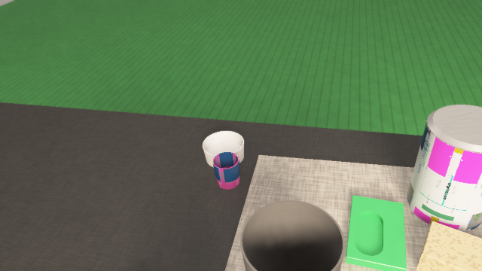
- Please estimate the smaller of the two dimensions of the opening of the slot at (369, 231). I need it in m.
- ~0.027 m
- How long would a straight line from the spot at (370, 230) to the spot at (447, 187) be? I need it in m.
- ~0.084 m
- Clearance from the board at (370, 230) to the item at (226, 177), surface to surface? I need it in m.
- ~0.134 m
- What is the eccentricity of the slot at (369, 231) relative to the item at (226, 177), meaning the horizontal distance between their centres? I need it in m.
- ~0.176 m
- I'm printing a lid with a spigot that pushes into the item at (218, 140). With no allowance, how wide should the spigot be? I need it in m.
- ~0.054 m
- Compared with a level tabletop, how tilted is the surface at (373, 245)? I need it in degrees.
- ~0°
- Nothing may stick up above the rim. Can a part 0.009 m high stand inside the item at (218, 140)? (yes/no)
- yes
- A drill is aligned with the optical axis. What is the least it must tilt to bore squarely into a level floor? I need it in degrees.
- ~54°
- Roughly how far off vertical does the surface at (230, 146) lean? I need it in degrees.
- ~89°
